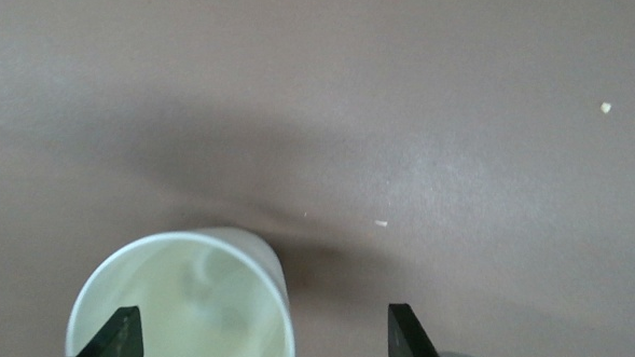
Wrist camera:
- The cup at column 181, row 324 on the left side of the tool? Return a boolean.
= True
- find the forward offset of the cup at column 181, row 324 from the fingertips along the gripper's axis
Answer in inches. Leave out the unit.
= 1.4
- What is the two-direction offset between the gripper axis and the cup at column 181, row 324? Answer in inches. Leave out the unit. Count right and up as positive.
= [-1.7, -1.0]
